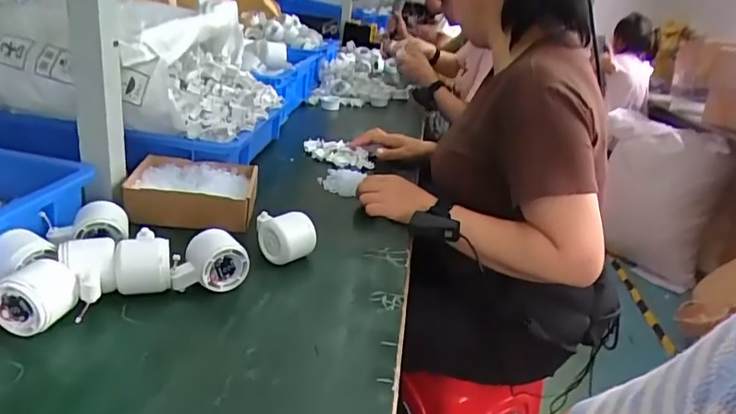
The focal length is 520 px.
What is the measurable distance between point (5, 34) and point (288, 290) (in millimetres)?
655

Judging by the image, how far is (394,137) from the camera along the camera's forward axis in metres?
1.15

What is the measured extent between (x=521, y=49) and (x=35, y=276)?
2.467 feet

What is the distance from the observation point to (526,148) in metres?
0.83

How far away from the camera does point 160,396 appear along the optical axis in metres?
0.45

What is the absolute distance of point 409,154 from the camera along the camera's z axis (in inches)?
44.75

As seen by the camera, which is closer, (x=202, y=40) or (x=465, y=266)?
(x=465, y=266)

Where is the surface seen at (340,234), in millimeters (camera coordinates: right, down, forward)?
(-40, 40, 773)

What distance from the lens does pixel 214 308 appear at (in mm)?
574

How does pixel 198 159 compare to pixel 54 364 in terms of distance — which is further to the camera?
pixel 198 159

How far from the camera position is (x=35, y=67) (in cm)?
81.5

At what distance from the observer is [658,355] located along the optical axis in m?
2.41

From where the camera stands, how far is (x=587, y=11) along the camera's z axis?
86.6cm

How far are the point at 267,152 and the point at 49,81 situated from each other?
1.315ft

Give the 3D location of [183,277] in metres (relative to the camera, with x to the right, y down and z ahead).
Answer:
(-0.204, 0.078, 0.579)

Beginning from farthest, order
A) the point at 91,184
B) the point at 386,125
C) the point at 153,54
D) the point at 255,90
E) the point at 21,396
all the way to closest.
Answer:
the point at 386,125, the point at 255,90, the point at 153,54, the point at 91,184, the point at 21,396

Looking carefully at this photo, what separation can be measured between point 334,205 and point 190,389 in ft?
1.73

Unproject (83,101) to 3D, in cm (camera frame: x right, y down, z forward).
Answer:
(-38.3, -14.3, 70.7)

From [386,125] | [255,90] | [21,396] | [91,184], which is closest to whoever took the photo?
[21,396]

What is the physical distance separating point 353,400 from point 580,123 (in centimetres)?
50.8

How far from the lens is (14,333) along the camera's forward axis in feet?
1.63

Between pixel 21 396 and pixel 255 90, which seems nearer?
pixel 21 396

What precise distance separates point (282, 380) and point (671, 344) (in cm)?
241.1
